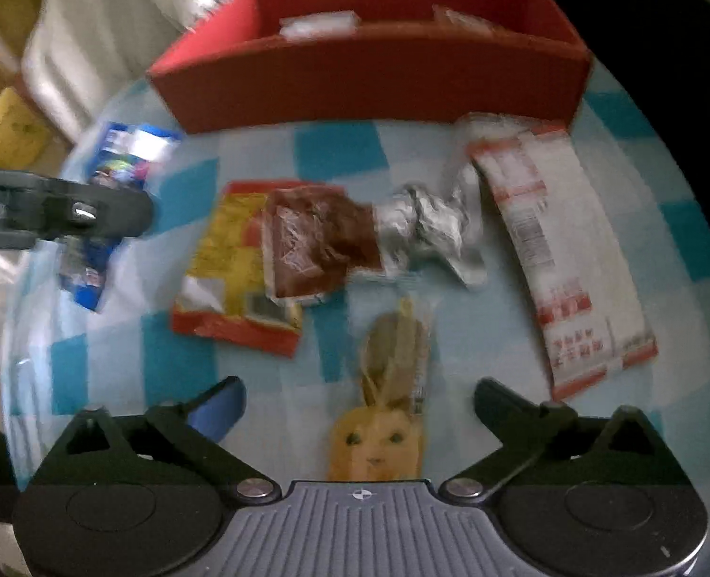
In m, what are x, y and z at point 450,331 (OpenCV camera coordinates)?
(0.043, 0.019, 0.156)

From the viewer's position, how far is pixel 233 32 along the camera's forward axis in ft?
0.846

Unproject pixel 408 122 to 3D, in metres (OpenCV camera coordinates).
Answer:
(0.034, -0.108, 0.210)

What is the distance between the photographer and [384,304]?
16.6cm

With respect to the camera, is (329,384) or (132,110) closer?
(329,384)

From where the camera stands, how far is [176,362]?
0.172 m

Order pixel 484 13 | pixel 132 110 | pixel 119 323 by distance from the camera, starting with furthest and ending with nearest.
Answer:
pixel 132 110 > pixel 484 13 > pixel 119 323

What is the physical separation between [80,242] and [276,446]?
13.2 cm

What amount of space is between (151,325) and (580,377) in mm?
229

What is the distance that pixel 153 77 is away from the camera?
7.40 inches

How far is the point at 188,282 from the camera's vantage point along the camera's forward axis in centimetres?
17.1

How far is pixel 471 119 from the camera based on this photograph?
18.5 cm

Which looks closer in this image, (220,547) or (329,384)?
(220,547)

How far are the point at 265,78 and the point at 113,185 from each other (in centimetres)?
11.7

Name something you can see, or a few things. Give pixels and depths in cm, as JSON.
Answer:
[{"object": "long red-white packet", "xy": [557, 264], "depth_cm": 14.3}, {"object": "crumpled foil wrapper", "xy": [428, 222], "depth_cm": 15.7}, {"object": "brown packet", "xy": [319, 241], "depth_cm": 16.3}, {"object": "yellow-red packet", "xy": [229, 274], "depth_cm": 16.6}]

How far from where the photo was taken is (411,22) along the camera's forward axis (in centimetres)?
27.5

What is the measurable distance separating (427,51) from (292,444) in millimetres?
209

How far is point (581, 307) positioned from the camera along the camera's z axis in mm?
136
